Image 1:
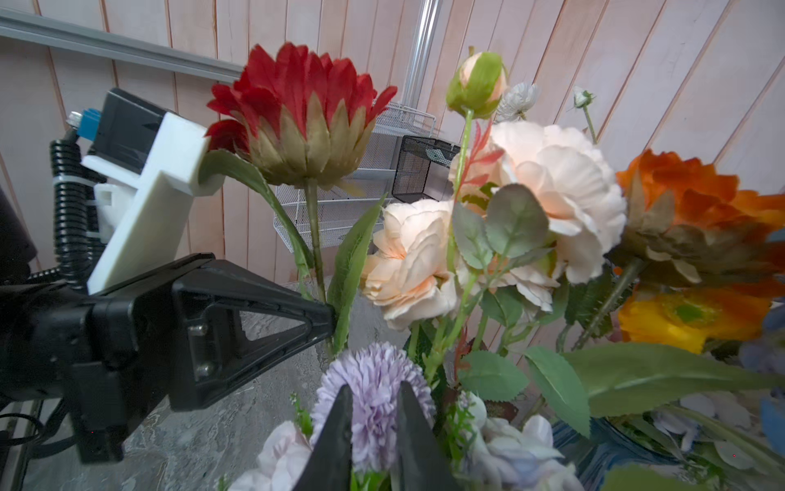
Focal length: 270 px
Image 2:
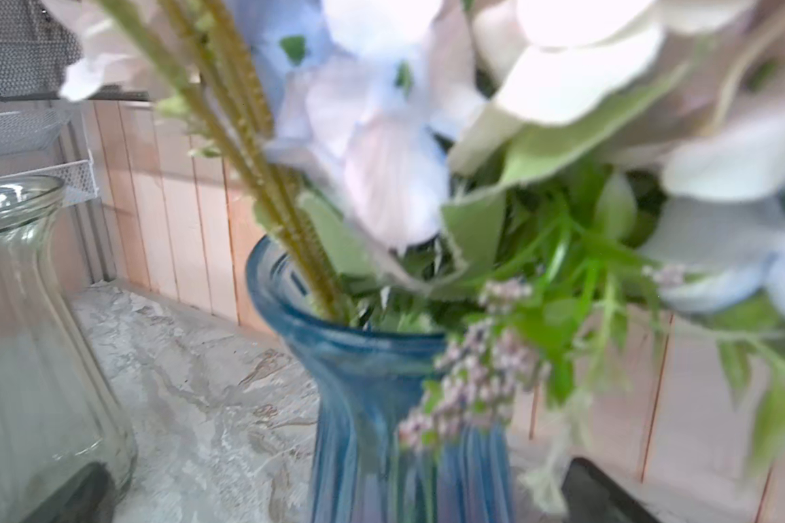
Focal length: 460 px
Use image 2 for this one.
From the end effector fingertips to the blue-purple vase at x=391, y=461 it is 0.039 m.
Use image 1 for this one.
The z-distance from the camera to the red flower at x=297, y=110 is 0.125 m.
